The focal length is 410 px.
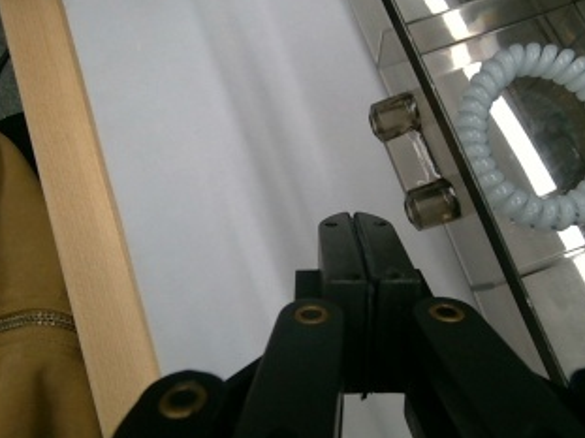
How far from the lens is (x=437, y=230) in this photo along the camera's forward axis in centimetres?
18.0

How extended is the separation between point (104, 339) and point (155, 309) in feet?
0.12

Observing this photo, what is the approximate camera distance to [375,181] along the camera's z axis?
7.35 inches

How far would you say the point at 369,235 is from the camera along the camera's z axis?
0.09 m

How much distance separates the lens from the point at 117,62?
0.680 feet

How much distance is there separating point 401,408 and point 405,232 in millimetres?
74

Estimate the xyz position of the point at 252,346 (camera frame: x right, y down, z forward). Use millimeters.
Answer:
(-16, 54, 174)

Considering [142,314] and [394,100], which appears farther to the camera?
[142,314]

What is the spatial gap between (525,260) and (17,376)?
242 mm

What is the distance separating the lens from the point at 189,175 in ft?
0.63

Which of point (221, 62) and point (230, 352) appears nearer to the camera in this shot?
point (230, 352)

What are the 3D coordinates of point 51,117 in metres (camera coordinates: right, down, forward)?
(-0.128, -0.054, 0.224)

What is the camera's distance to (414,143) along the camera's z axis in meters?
0.10

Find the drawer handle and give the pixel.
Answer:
(414,162)

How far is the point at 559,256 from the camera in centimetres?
17.3

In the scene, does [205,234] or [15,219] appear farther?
[15,219]

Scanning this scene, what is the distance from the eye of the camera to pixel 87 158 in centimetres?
21.7

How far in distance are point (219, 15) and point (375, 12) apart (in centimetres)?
8.0
